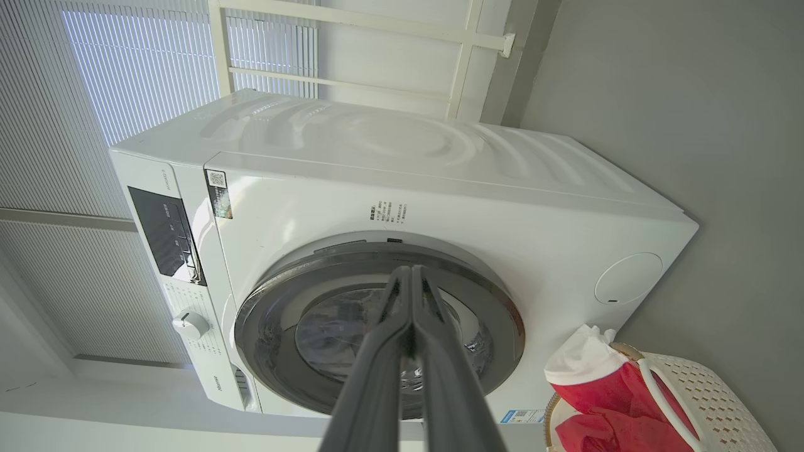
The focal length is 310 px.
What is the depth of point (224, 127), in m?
0.463
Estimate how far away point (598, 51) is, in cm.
65.8
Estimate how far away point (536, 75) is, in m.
0.902
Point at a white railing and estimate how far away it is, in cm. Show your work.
Location: (465, 36)
Endpoints: (215, 59), (468, 59)
Span in pixels = 468 - 215 = 253 px
Physical span ≈ 74.2 cm
Distance = focal length · physical span / span in pixels = 310 · 74.2 / 253 = 90.9 cm
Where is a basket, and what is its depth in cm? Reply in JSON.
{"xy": [730, 430], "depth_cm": 28.2}
